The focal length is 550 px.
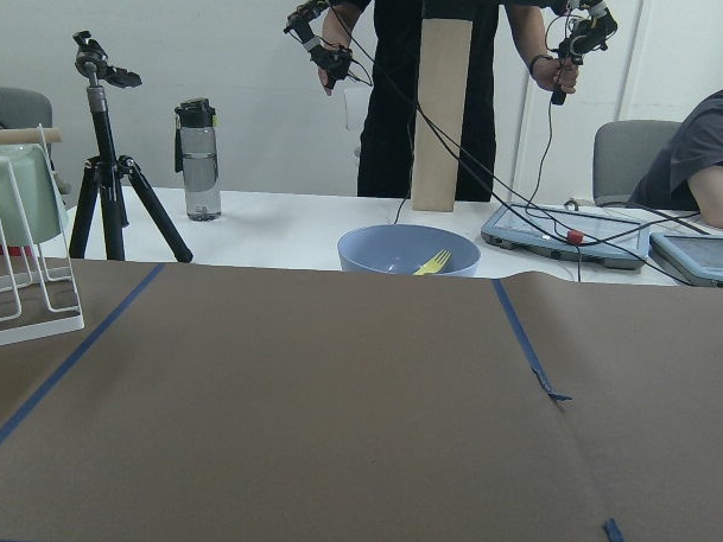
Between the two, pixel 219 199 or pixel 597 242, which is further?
pixel 219 199

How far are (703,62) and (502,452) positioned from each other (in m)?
2.551

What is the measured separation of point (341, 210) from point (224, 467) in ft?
2.882

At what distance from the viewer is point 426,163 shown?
1188mm

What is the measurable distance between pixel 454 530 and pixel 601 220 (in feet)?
3.090

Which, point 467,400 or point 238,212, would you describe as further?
point 238,212

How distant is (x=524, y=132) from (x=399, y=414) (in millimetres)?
2258

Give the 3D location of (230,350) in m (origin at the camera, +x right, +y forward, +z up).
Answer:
(-0.116, 0.493, -0.071)

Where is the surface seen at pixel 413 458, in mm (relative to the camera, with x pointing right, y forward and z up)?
(36, 376, -129)

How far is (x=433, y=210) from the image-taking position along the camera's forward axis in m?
1.225

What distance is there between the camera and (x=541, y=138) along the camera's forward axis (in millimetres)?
2453

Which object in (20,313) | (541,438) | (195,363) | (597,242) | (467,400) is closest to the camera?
(541,438)

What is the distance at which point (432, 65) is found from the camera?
1118 millimetres

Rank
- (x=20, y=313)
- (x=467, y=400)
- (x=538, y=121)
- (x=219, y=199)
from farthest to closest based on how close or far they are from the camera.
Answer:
1. (x=538, y=121)
2. (x=219, y=199)
3. (x=20, y=313)
4. (x=467, y=400)

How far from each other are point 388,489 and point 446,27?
97.3 cm

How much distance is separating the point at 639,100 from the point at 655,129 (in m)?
0.742

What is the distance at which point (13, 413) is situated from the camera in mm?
406

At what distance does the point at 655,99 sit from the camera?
2.368m

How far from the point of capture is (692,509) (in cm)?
34.2

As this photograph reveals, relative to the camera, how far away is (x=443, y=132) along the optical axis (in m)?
1.165

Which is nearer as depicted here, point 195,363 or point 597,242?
point 195,363

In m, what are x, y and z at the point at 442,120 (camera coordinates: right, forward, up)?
(0.168, 1.155, 0.315)

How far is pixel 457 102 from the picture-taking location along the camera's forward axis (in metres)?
1.143
